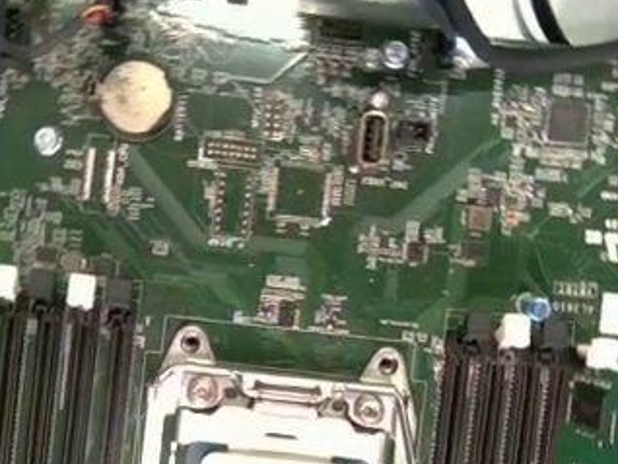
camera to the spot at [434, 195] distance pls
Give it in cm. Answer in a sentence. In this image, the depth of the spot at [434, 195] is roughly 22.4 cm.
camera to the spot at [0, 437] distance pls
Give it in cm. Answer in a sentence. In this image, the depth of the spot at [0, 437] is roughly 20.3 cm.
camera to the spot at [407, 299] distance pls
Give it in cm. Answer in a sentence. In this image, the depth of the spot at [407, 299] is roughly 22.2 cm.
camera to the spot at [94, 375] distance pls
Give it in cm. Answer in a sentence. In this image, the depth of the spot at [94, 375] is roughly 20.9 cm.
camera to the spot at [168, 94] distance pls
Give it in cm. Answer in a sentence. In this image, the depth of the spot at [168, 94] is roughly 20.9 cm.
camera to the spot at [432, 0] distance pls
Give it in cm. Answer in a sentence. In this image, the depth of the spot at [432, 0] is roughly 18.3 cm.
